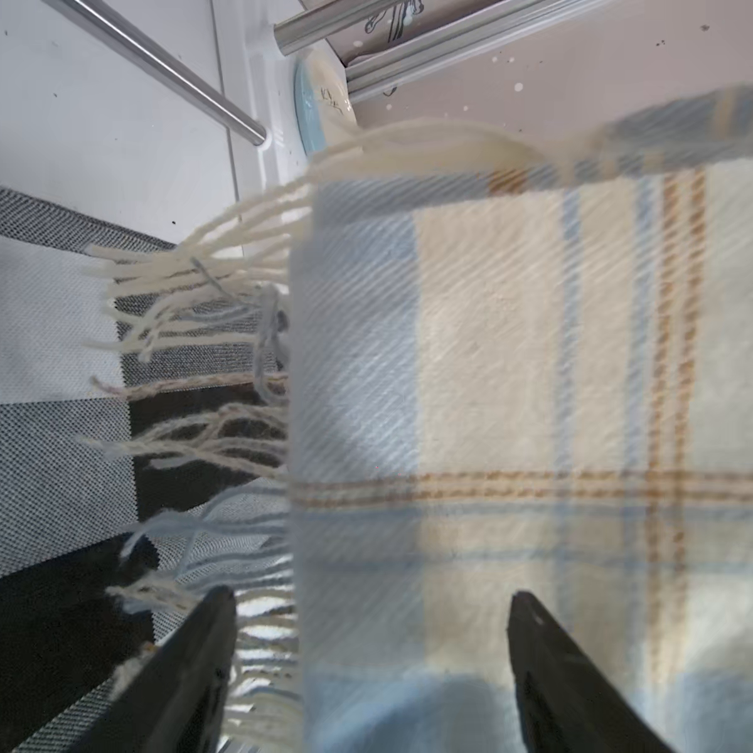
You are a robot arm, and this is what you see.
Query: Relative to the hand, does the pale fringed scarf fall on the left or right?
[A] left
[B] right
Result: B
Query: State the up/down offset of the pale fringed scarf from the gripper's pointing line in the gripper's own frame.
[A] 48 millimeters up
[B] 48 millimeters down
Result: A
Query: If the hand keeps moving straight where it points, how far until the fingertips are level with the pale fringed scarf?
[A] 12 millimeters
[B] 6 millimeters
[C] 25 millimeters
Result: C
